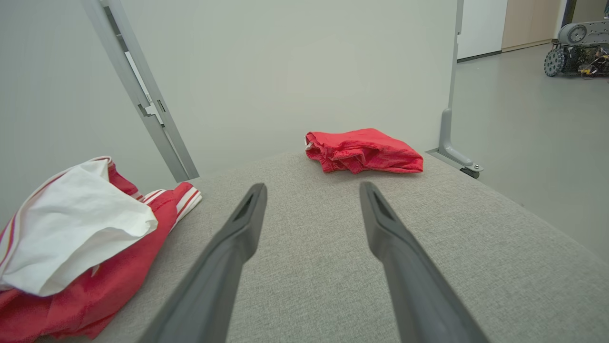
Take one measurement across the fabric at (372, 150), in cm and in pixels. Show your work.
Physical size: about 18.7 cm
Opposite edges: (306, 151), (414, 150)
Apparent size = sqrt((414 - 306)^2 + (151 - 150)^2) = 108 px
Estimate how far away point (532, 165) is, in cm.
90.4
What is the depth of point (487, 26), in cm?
262.9
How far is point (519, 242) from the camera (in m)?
0.23
